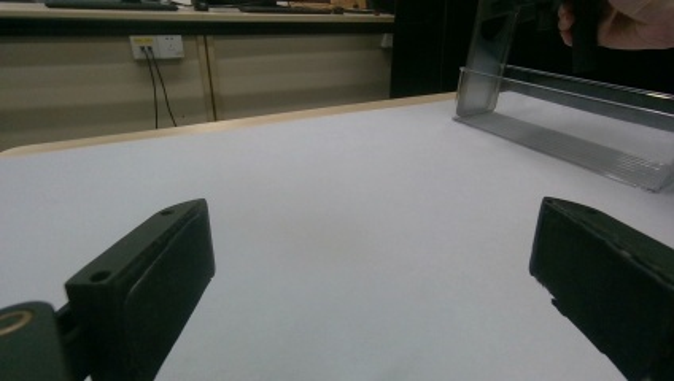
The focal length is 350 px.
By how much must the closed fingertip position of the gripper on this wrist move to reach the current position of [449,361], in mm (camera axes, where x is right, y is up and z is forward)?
(45, -77, 56)

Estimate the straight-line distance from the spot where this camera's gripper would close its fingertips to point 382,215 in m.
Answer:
0.168

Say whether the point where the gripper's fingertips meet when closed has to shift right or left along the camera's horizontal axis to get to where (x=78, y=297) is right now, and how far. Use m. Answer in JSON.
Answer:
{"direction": "left", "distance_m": 0.052}

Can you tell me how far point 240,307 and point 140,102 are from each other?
1.376 meters

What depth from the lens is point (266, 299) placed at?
19.9cm

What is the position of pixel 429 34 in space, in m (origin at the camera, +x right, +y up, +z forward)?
(0.386, 0.655, 1.435)

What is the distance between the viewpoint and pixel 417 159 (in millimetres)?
375

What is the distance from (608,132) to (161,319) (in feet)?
1.966

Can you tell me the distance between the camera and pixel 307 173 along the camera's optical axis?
33.5 cm

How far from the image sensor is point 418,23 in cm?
139.4

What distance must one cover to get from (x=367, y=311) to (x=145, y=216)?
0.185 m

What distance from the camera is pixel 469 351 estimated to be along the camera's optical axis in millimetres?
174

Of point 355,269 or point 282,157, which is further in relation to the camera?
point 282,157

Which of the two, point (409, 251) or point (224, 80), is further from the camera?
point (224, 80)

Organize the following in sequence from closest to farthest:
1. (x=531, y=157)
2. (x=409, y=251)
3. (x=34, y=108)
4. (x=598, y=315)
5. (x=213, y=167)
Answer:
(x=598, y=315) → (x=409, y=251) → (x=213, y=167) → (x=531, y=157) → (x=34, y=108)

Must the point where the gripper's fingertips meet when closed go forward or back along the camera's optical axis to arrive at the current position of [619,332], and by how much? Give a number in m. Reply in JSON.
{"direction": "back", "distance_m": 0.045}

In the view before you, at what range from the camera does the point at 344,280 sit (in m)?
0.214

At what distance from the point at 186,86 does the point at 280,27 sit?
442 mm

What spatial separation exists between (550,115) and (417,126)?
24.4cm

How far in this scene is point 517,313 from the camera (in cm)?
19.7

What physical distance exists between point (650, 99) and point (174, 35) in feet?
4.465

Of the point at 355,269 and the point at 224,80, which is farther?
the point at 224,80

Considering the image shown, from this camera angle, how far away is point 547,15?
0.408 meters

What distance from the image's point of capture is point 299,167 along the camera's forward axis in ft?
1.137

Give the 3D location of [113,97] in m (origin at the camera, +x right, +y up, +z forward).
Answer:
(-0.819, 0.341, 1.253)

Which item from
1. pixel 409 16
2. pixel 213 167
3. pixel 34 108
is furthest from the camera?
pixel 409 16

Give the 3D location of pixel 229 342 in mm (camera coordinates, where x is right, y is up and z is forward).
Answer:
(-55, -77, 174)
